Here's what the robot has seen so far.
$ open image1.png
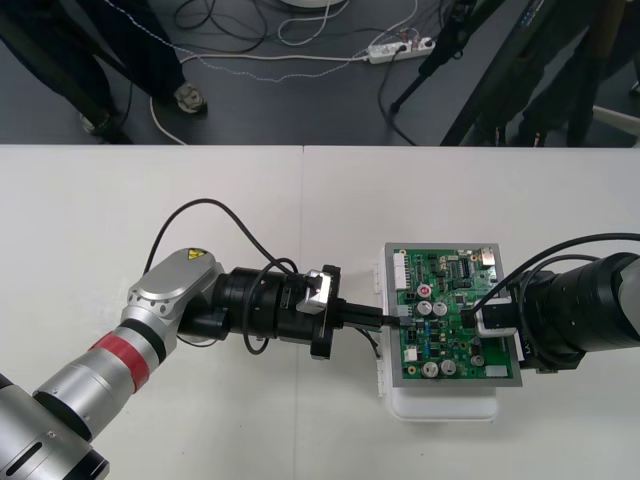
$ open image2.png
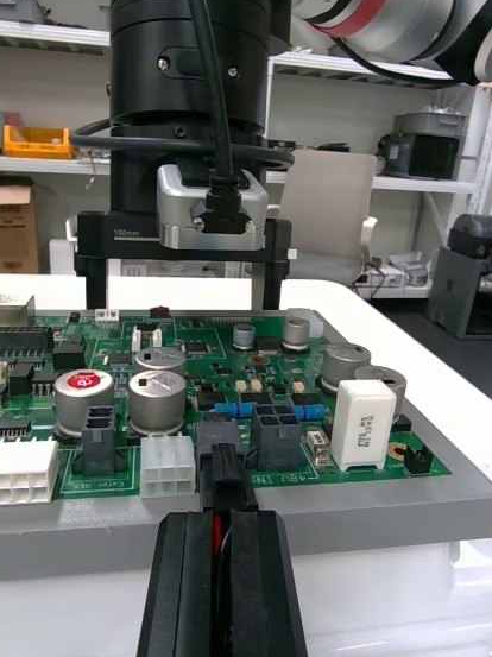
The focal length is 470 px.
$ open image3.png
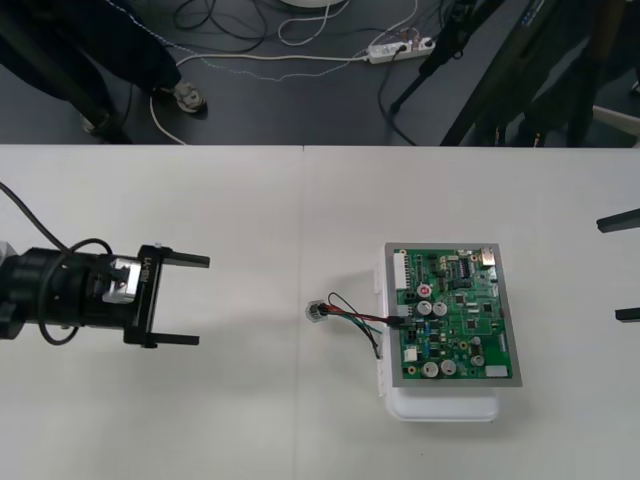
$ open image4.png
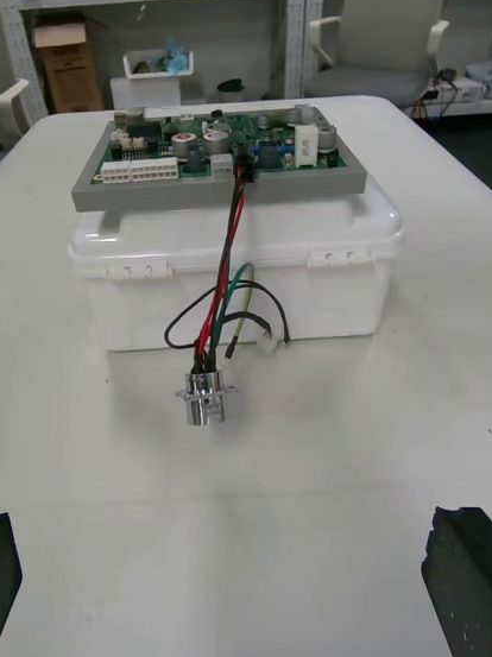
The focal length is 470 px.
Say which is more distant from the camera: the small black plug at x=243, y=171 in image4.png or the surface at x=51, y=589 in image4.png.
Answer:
small black plug at x=243, y=171 in image4.png
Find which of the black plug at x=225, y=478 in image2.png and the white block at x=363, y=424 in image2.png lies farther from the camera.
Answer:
white block
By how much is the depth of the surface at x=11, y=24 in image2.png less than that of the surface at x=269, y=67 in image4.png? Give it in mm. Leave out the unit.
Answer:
770
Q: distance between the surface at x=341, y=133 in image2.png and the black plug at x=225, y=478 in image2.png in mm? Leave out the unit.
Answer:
3222
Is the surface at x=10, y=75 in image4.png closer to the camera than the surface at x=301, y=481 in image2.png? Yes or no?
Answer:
No
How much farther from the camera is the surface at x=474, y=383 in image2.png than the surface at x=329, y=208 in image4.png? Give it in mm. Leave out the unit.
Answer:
1886
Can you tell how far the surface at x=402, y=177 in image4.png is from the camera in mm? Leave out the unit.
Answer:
682
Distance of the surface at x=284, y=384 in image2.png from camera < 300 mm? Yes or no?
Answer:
Yes
